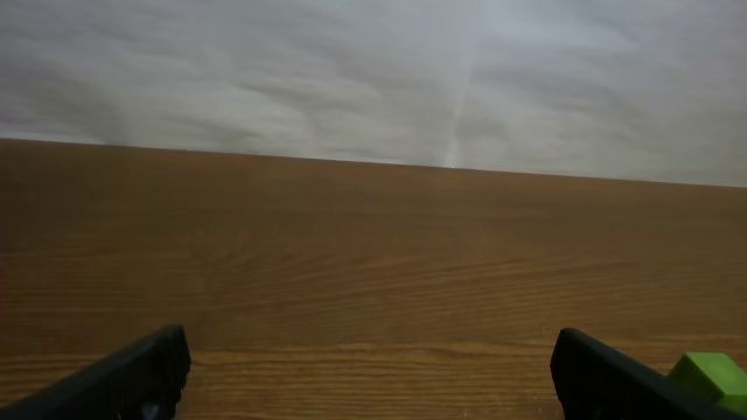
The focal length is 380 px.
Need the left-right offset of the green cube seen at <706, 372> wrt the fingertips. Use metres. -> 0.183 metres right
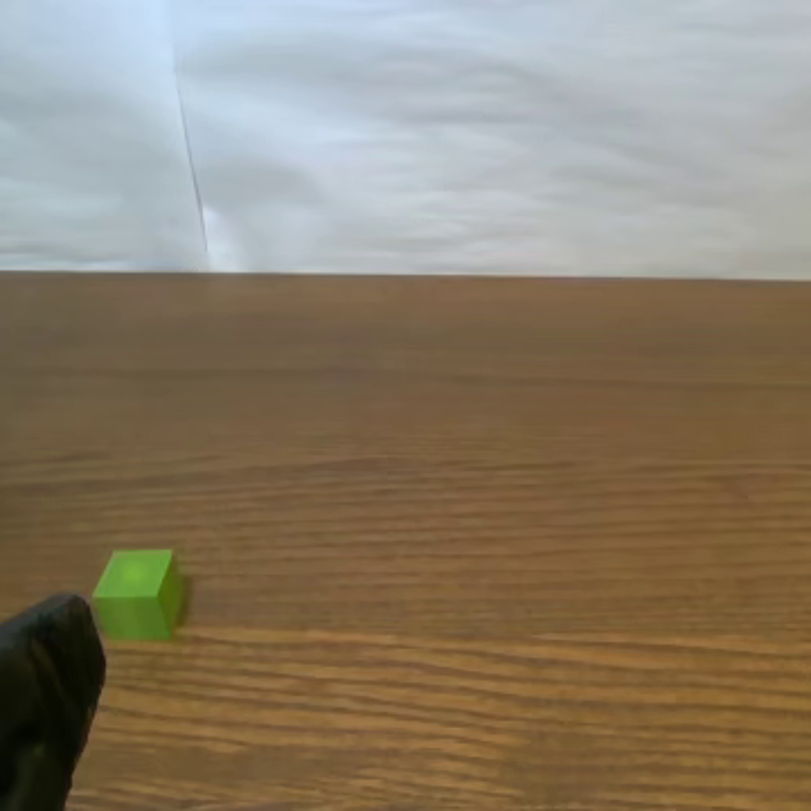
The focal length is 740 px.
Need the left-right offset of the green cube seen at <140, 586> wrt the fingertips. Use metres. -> 0.138 metres left
